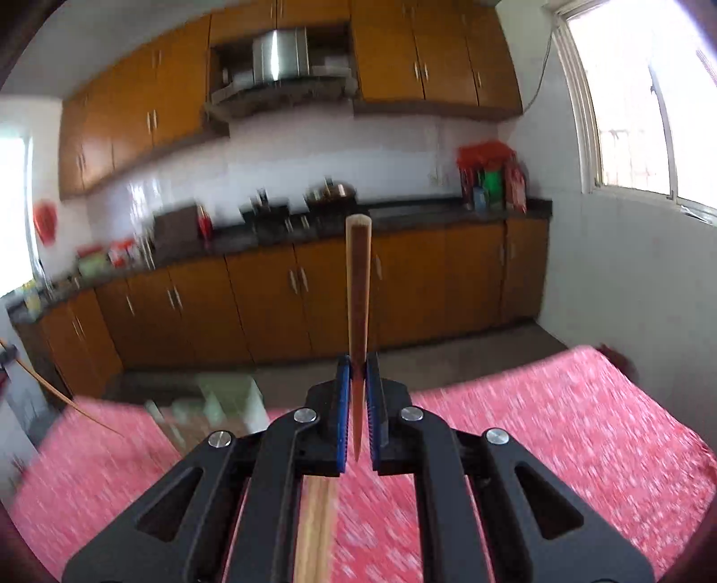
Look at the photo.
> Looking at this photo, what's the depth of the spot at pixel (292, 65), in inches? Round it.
About 47 in.
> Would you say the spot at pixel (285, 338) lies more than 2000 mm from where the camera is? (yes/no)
No.
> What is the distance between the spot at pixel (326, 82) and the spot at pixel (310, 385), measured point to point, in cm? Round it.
About 167 cm.
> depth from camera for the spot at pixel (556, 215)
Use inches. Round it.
About 53 in.
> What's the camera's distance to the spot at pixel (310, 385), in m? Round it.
About 1.42 m.
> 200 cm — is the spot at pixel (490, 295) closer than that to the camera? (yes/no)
Yes.
